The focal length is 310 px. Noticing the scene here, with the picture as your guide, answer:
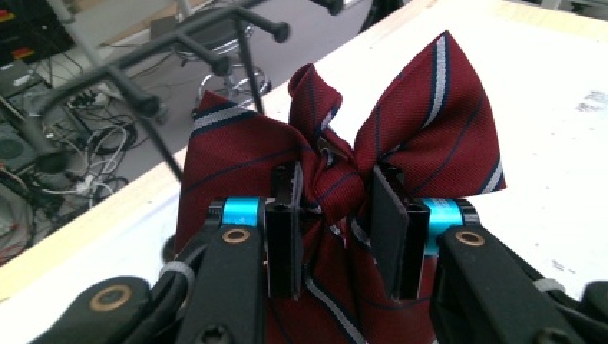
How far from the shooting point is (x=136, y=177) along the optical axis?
4.217 ft

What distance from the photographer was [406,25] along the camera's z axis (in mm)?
534

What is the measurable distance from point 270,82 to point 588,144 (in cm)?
132.6

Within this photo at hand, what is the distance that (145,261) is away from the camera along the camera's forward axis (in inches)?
12.06

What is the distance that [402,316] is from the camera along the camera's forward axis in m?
0.09

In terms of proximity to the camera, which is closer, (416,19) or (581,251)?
(581,251)

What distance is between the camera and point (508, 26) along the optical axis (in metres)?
0.50

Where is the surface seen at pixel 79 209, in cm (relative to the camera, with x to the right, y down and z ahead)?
(-85.3, 15.0, 117.7)

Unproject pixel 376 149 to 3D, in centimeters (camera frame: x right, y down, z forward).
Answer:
(2.2, -0.6, 9.2)

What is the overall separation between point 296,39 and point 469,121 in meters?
1.94

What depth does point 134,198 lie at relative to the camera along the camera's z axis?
382 mm

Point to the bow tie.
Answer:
(337, 164)

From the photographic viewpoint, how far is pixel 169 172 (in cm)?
39.8

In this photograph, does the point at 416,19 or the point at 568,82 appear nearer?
the point at 568,82

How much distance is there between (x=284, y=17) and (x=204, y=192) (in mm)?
2231

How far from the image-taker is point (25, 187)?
3.716ft

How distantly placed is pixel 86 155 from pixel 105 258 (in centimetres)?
130.7

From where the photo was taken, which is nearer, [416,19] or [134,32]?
[416,19]
